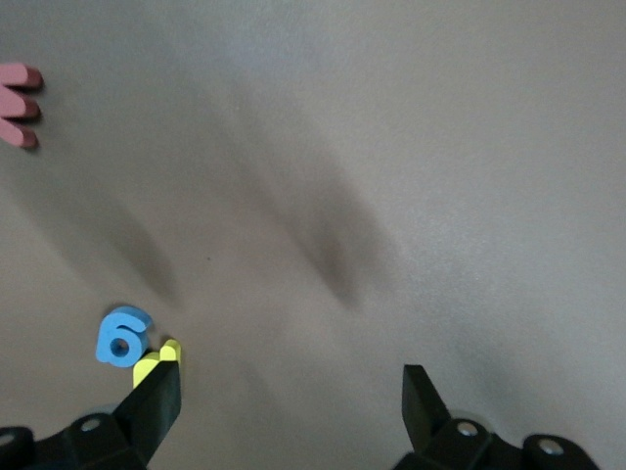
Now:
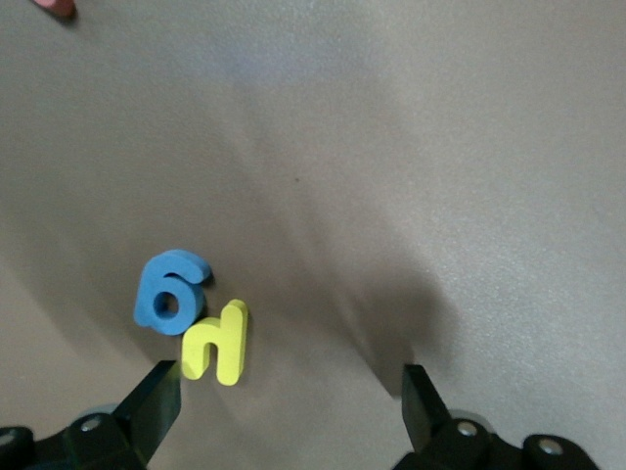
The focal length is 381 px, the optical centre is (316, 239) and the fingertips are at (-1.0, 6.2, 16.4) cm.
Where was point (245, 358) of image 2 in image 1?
[181, 379]
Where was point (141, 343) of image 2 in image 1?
[103, 372]
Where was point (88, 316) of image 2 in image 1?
[61, 358]
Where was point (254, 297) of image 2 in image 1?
[184, 337]
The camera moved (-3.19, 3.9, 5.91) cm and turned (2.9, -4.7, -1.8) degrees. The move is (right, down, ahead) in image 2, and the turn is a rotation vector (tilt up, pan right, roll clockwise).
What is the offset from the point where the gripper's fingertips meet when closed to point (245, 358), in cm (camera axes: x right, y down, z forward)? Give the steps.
In image 1: (181, 379)
Lens distortion: small
With the camera's turn undone = (181, 379) rotated by (-2.9, 4.7, 1.8) degrees = (208, 394)
Shift in x = 208 - 245 = -37 px
Pixels from centre = 208 - 316 = -108 px
Depth = (focal length * move right - pixels from centre * move ahead) / shift = (381 * (-3.19) - (-108) * 5.91) / (-37) = (-1215.39 - (-638.28)) / (-37) = -577.11 / (-37) = 15.6 cm
Right of the camera = (x - centre x) * depth / focal length = (245 - 316) * 15.6 / 381 = -2.9 cm
Down from the camera = (y - centre y) * depth / focal length = (358 - 239) * 15.6 / 381 = 4.9 cm
From the fingertips = (right, down, depth) - fingertips = (-2.9, 4.9, 15.6) - (-1.0, 6.2, 16.4) = (-1.9, -1.3, -0.8) cm
Is that point where the fingertips would close? maybe
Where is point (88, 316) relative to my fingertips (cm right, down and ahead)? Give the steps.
In image 1: (61, 358)
Lens distortion: small
With the camera's turn undone = (61, 358) rotated by (-2.9, 4.7, 1.8) degrees = (97, 366)
Shift in y = 366 - 316 = 50 px
Pixels from centre = 366 - 239 = 127 px
Depth = (focal length * move down - pixels from centre * move ahead) / shift = (381 * 3.9 - 127 * 5.91) / 50 = (1485.9 - 750.57) / 50 = 735.33 / 50 = 14.7 cm
Right of the camera = (x - centre x) * depth / focal length = (88 - 316) * 14.7 / 381 = -8.8 cm
Down from the camera = (y - centre y) * depth / focal length = (316 - 239) * 14.7 / 381 = 3.0 cm
From the fingertips = (right, down, depth) - fingertips = (-8.8, 3.0, 14.7) - (-1.0, 6.2, 16.4) = (-7.8, -3.2, -1.7) cm
Is that point where the fingertips would close? no
